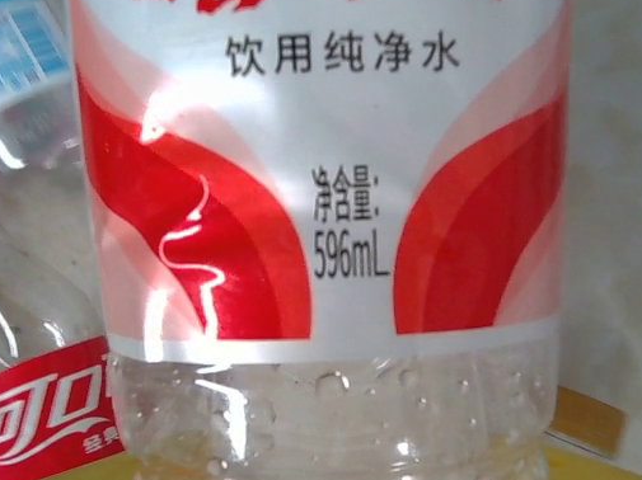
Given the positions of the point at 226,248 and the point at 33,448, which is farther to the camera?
the point at 33,448

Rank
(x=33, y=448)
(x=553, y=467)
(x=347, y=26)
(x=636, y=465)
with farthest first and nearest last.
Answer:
(x=636, y=465) > (x=33, y=448) > (x=553, y=467) > (x=347, y=26)

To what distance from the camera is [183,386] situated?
6.1cm

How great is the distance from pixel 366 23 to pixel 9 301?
21.0cm

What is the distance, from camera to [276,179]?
0.054 metres

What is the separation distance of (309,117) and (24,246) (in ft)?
0.653

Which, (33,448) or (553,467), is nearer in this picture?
(553,467)

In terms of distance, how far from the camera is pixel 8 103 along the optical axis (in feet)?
0.530

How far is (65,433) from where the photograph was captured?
15.4 centimetres

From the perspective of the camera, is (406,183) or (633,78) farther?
(633,78)

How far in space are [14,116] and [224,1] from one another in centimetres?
14.1

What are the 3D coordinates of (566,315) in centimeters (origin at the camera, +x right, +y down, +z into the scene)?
(11.2, 3.4, 22.0)

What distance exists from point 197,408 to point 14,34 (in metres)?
0.153

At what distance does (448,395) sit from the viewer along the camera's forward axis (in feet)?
0.189

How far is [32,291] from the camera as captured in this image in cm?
21.0

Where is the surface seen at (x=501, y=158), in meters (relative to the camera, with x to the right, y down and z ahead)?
(0.020, -0.009, 0.056)

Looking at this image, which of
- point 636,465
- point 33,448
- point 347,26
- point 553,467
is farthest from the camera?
point 636,465

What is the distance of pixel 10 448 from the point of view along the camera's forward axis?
14.9 centimetres

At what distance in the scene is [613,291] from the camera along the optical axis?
0.223 meters

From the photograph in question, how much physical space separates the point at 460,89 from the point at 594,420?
17.0cm

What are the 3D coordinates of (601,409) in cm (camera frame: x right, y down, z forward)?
(10.4, 6.3, 17.6)

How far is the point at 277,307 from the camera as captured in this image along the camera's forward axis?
0.055 metres

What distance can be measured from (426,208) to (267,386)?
2.7 cm
